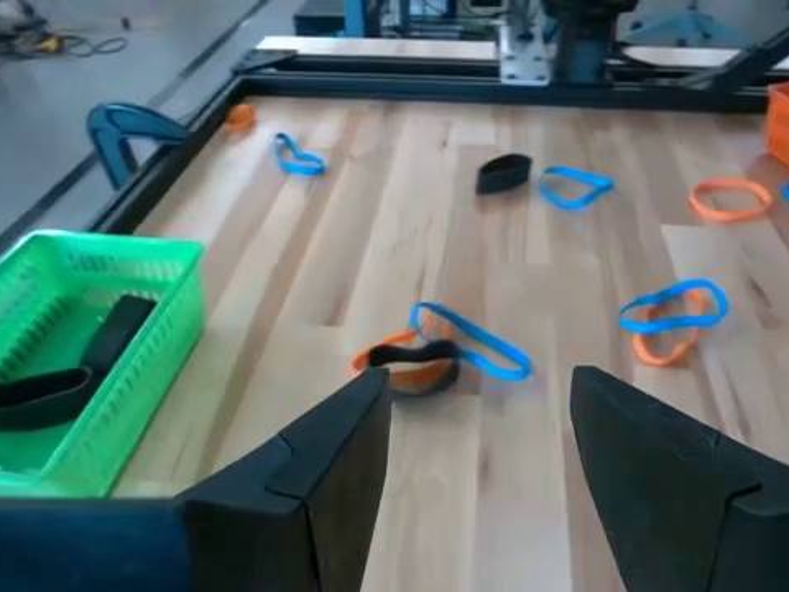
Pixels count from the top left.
What is the depth gap between the gripper fingertips and the green basket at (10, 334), along the approach direction only?
approximately 17.9 centimetres
In this wrist-cam shot, is the green basket on the left or the right side of the fingers?
left
